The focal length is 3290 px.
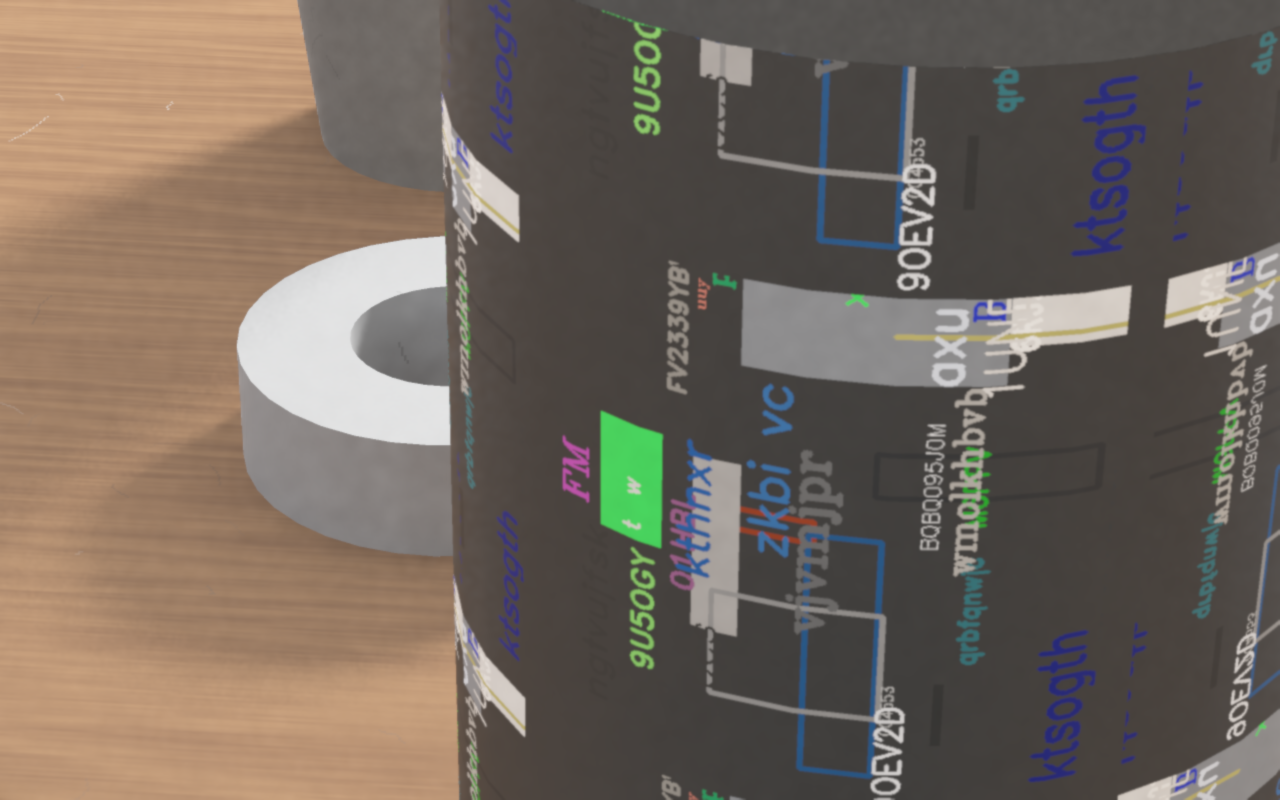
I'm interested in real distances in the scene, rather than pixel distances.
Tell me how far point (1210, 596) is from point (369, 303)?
23.9 cm

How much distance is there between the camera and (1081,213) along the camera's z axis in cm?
26.7

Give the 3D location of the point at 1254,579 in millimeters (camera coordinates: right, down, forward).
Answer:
(56, 16, 297)

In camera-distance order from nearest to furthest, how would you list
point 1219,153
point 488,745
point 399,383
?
point 1219,153
point 488,745
point 399,383

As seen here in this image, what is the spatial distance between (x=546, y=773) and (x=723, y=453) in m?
0.05

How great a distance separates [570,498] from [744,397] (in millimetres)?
24

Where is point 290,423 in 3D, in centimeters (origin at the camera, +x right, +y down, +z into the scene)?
(-5.1, 0.3, 48.3)

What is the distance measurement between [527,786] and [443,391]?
0.18 m

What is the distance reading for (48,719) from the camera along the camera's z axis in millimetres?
448

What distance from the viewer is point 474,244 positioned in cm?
29.7

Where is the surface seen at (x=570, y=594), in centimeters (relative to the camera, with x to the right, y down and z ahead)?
(-0.6, 1.8, 30.0)

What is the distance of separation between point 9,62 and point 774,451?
387mm

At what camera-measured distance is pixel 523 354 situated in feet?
0.96

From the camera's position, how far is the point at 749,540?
0.934 ft

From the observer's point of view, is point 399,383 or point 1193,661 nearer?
point 1193,661

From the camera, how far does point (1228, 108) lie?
26.8 cm

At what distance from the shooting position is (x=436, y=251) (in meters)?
0.53

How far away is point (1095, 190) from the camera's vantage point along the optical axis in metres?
0.27

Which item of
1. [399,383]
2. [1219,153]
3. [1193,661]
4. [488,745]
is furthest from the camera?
[399,383]

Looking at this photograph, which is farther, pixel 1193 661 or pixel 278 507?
pixel 278 507

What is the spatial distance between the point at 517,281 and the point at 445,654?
17.9 centimetres

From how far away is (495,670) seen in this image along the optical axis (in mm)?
317

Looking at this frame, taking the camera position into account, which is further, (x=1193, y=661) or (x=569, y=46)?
(x=1193, y=661)
